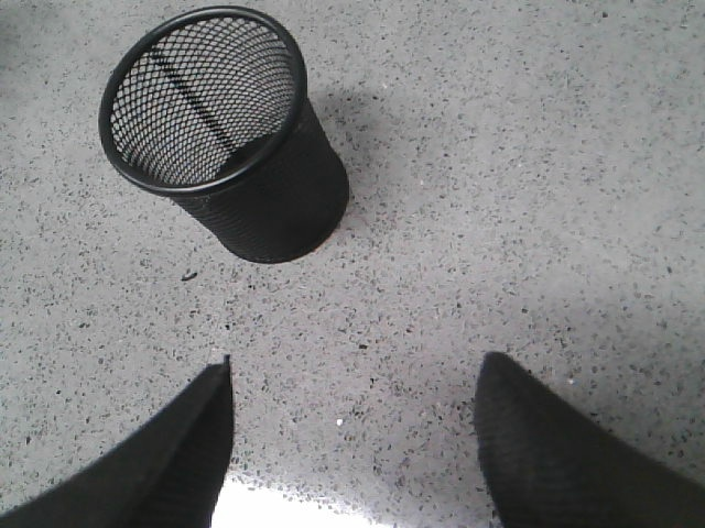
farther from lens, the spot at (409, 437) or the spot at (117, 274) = spot at (117, 274)
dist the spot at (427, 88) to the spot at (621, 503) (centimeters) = 27.9
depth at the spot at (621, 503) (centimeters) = 6.2
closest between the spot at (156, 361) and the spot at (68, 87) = spot at (156, 361)
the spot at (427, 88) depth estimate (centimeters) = 31.2
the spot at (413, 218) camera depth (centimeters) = 28.6
